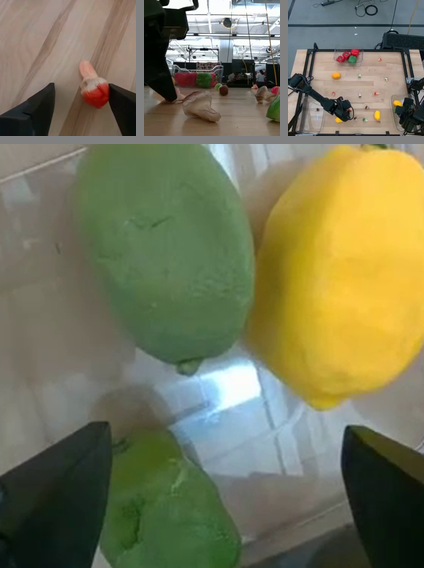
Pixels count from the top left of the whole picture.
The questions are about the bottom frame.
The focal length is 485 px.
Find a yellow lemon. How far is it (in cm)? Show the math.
Location: (351, 270)
Opposite edges: (337, 406), (365, 147)
Size in the image = √((365 - 337)² + (406 - 147)²) = 261 px
True size ≈ 6.8 cm
Depth = focal length × true size / size in the image = 485 × 6.8 / 261 = 12.6 cm
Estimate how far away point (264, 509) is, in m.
0.186
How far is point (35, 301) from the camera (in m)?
0.147
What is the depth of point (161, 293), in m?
0.110
